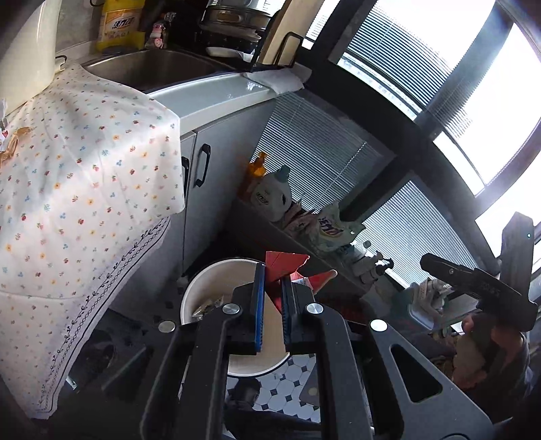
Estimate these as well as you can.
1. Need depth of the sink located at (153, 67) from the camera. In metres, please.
0.429
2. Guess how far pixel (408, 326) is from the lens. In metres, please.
0.747
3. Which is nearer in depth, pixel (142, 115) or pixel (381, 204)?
pixel (142, 115)
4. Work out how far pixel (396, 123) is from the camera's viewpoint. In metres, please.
0.542
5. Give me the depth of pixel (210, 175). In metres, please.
0.506
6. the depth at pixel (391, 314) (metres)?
0.850
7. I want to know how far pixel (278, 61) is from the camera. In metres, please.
0.424
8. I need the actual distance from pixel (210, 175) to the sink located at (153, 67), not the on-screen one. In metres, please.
0.406
